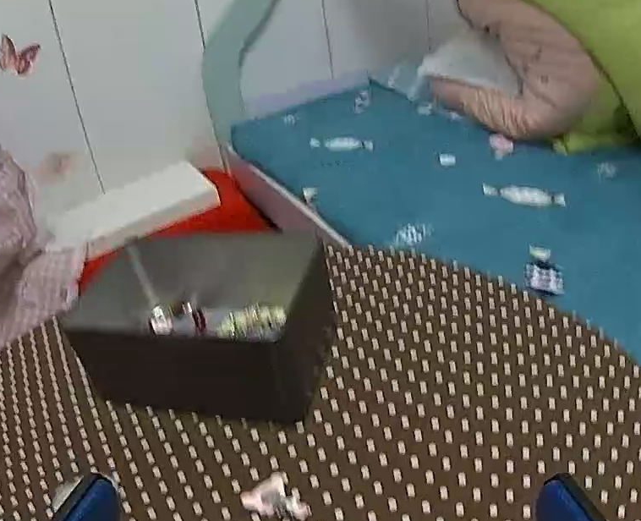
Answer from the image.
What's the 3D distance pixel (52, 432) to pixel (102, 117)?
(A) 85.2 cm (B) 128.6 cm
B
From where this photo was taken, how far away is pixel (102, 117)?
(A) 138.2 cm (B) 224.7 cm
A
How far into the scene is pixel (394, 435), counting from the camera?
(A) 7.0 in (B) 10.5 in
B
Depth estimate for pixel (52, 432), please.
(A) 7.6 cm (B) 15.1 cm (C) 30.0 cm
C
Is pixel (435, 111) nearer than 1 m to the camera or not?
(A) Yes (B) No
B
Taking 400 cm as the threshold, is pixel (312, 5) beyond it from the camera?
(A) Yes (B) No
B
